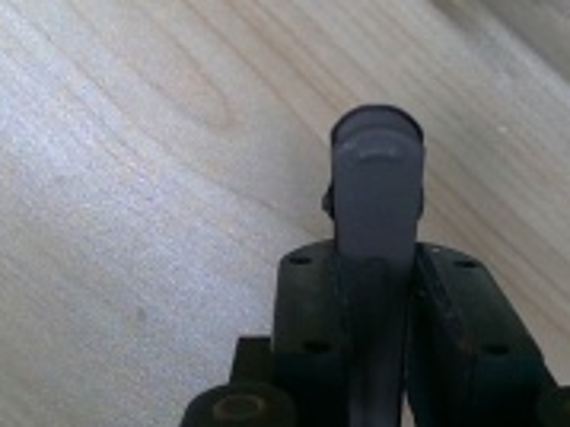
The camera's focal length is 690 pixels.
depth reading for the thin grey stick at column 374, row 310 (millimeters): 92
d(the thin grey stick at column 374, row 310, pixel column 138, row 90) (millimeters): 65
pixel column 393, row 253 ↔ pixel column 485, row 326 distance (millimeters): 18
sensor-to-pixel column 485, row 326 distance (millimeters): 77
